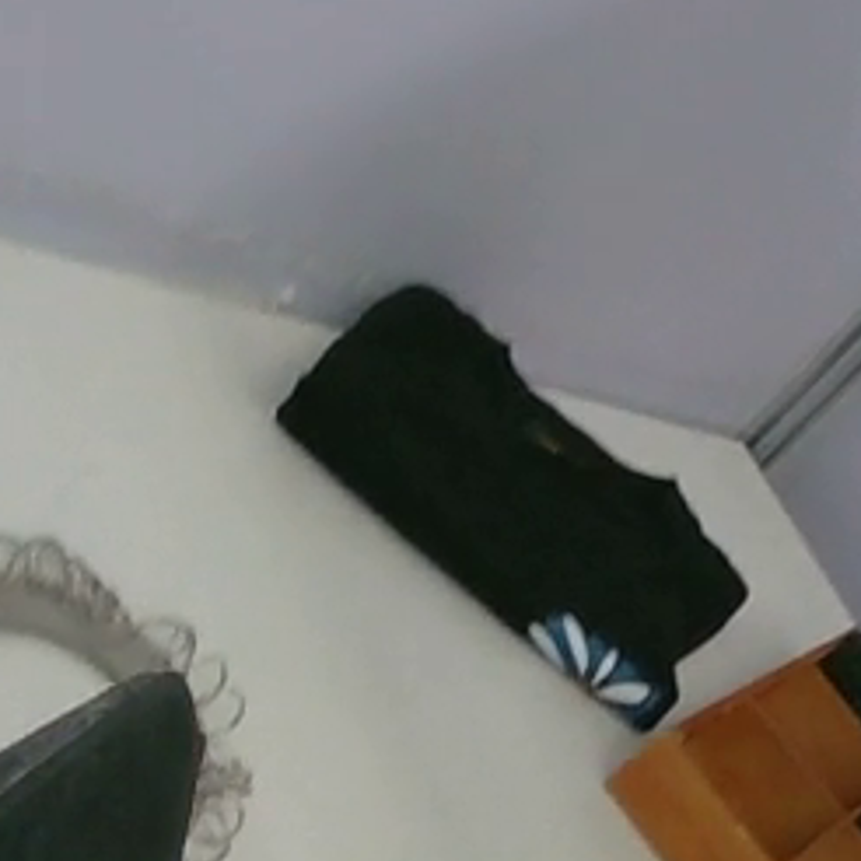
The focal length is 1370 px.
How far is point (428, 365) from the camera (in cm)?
80.5
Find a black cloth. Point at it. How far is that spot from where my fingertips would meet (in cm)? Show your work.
Where the fingertips would meet: at (584, 689), depth ~ 14.9 cm
Black cloth: at (589, 551), depth ~ 77.1 cm
Forward = object depth - fingertip depth = 77.1 - 14.9 = 62.2 cm
Right of the fingertips ~ -0.7 cm
Down from the fingertips ~ 0.3 cm
Straight-line distance = sqrt(forward**2 + right**2 + down**2) = sqrt(62.2**2 + (-0.7)**2 + 0.3**2) = 62.2 cm
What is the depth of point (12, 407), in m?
0.602
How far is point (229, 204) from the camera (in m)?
0.753
